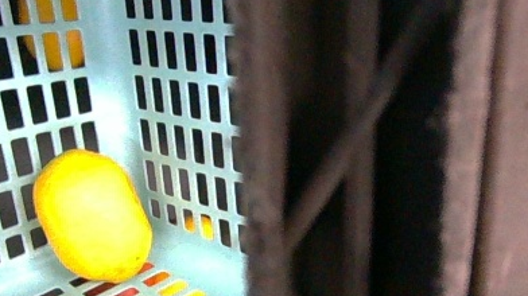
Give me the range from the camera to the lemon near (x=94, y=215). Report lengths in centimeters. 29.7 centimeters.
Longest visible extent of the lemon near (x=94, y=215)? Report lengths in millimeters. 80 millimeters.
